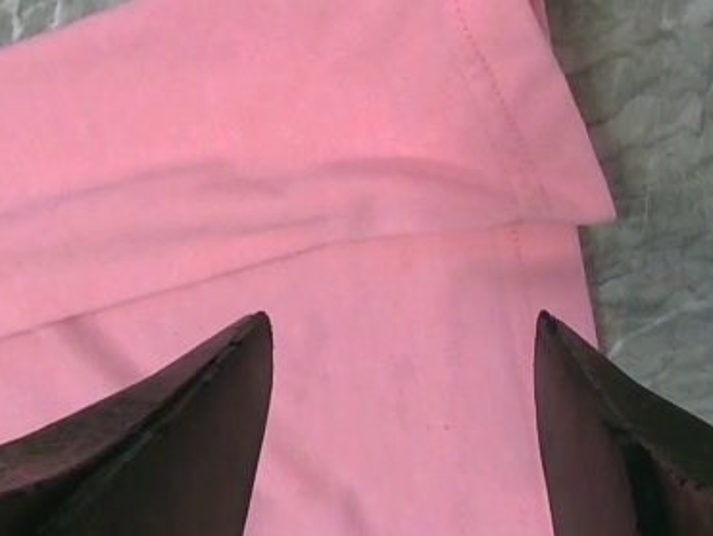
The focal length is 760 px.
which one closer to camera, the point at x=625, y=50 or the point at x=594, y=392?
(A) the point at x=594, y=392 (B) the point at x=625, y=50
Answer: A
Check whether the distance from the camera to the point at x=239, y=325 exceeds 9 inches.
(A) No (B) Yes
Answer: A
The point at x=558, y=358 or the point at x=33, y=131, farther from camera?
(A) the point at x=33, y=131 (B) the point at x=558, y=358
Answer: A
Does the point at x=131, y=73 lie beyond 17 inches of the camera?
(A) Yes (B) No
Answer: B
